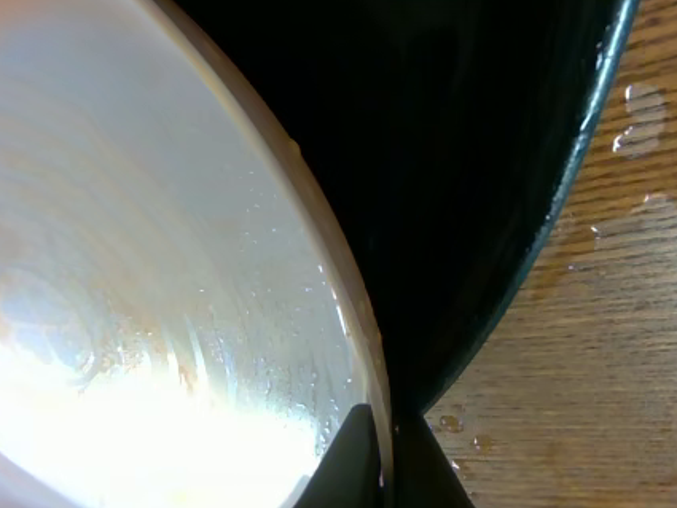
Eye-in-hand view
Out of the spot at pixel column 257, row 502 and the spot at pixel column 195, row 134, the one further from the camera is the spot at pixel column 257, row 502.
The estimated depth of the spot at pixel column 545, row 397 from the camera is 11.3 cm.
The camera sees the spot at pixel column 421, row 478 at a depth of 6.6 cm.
